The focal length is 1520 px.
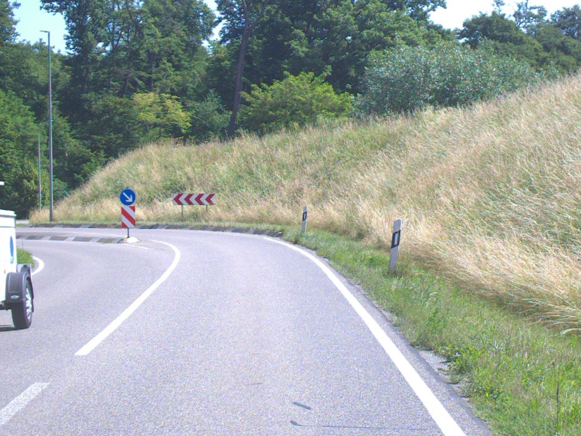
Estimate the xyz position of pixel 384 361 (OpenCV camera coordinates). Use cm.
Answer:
(82, 125, 1325)

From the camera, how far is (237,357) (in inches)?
542

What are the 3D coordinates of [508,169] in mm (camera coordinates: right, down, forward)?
(5035, -1115, 34903)

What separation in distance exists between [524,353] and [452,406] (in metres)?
2.42

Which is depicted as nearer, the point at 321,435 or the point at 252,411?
the point at 321,435

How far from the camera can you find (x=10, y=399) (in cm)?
1115

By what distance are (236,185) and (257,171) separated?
1440mm

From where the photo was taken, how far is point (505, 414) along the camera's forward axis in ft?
32.4

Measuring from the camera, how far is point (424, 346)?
14.4 meters

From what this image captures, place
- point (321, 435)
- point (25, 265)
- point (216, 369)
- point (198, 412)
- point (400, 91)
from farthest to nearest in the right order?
point (400, 91), point (25, 265), point (216, 369), point (198, 412), point (321, 435)

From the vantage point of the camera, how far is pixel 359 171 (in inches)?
2347

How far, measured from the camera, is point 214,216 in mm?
62845

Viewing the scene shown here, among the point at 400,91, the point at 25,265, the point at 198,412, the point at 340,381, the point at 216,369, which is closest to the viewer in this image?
the point at 198,412

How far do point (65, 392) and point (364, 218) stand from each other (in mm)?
35816

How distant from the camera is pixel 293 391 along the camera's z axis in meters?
11.4

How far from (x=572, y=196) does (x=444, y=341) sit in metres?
11.4

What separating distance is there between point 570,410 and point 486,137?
1457 inches

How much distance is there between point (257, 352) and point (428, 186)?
104 feet

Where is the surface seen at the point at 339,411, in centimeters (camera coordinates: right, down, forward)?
(34, 131, 1035)

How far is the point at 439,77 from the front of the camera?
74.6 metres

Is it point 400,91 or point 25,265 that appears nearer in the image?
point 25,265

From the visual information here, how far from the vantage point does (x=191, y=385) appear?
11.9 m

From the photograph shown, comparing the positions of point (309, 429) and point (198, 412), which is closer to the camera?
point (309, 429)
